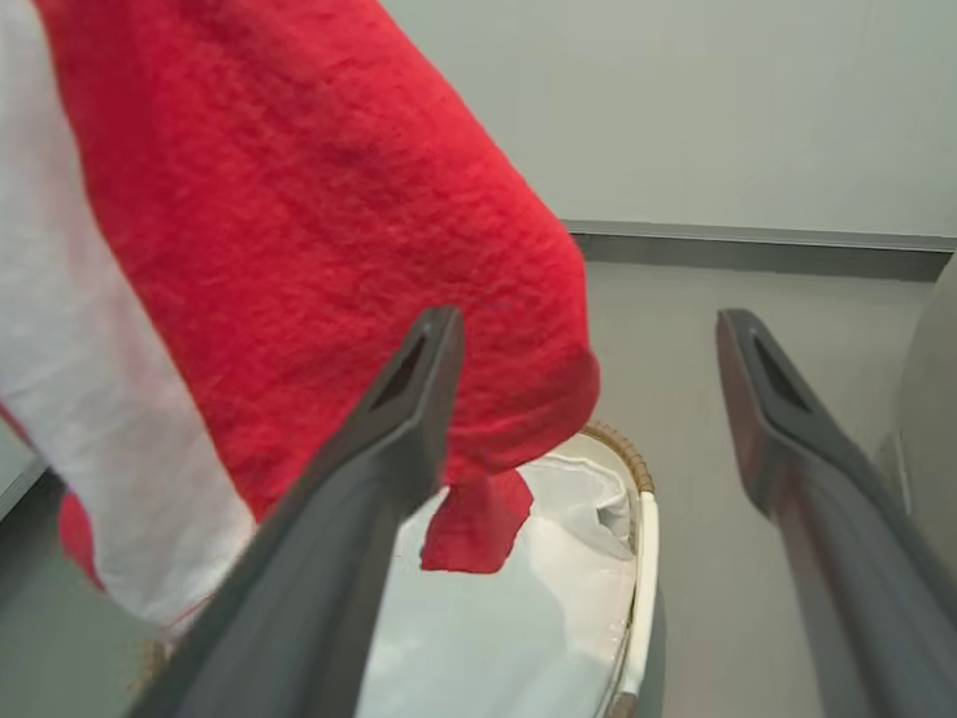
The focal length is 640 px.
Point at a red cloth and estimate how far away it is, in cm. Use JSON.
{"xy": [316, 205], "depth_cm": 13.9}
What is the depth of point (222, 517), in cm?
14.3
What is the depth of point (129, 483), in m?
0.126
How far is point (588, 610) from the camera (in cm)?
43.2
